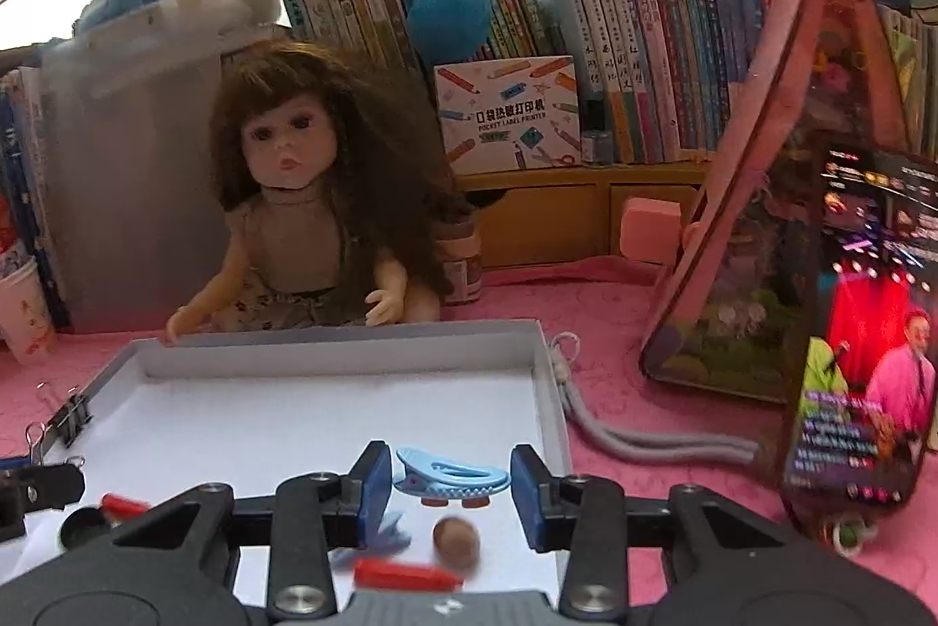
> To close the gap between the lit phone and the brown nut-like ball by moving only the lit phone, which way should the arm slide it in the image, right or left?
Left
> If I tell someone standing where the camera is to look left of the brown nut-like ball to find the lit phone, is that correct advice?
No
> Turn this picture through a full turn: is the pink house-shaped box near 787,227 then on the left or right of it?
Right
